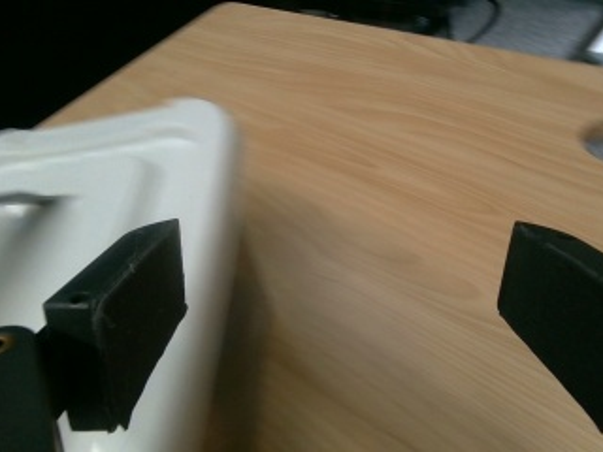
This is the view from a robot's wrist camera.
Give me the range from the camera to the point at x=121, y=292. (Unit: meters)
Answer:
0.069
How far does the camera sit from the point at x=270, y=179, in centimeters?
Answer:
34.8
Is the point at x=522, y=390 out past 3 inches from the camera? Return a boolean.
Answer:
true
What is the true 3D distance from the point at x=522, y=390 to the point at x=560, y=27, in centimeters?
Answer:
163.4
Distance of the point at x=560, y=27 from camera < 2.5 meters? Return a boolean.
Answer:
true
